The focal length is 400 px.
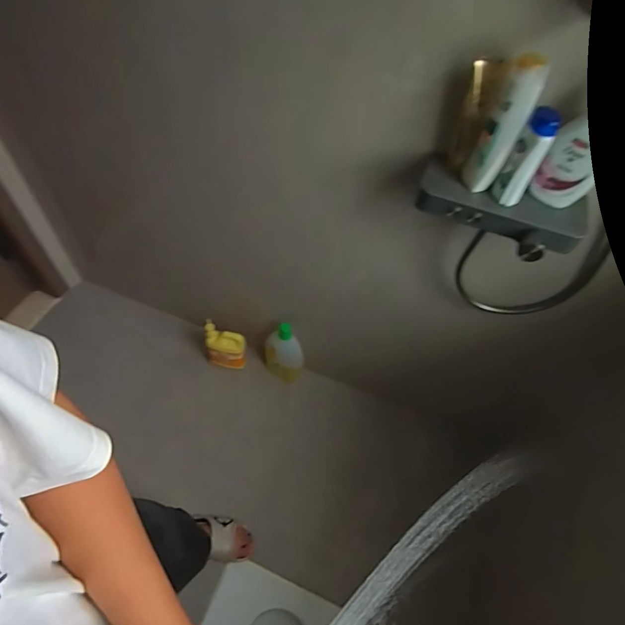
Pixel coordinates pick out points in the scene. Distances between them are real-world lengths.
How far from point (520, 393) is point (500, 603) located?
0.659m

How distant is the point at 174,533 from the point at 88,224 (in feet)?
4.070

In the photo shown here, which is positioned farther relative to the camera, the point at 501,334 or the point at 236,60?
the point at 501,334

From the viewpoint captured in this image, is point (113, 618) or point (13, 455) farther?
point (113, 618)

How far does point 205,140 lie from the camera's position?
1.081 meters

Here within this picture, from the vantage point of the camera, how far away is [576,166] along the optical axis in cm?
65.8

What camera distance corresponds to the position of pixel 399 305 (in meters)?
1.514

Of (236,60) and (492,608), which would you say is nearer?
(236,60)

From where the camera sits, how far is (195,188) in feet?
4.079

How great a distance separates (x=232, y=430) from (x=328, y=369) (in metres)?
0.452

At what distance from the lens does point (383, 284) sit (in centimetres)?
149.0

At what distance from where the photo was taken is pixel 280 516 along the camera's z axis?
1.391m

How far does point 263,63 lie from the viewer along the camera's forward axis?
860 mm

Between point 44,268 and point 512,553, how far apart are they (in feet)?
6.655

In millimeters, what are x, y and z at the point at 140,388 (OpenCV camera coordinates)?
(-693, 305, 1599)

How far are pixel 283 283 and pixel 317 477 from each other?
74.1cm

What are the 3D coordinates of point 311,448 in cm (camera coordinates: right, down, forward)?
(-0.3, 52.5, 153.3)

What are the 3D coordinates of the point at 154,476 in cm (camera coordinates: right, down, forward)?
(-55.6, 57.8, 139.9)

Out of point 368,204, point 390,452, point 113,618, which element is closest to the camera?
point 113,618

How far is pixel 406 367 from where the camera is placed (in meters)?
1.579

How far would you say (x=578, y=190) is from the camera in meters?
0.680

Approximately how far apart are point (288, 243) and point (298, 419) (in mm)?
691

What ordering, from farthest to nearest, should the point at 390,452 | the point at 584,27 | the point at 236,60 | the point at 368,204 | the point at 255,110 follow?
the point at 390,452 → the point at 368,204 → the point at 255,110 → the point at 236,60 → the point at 584,27
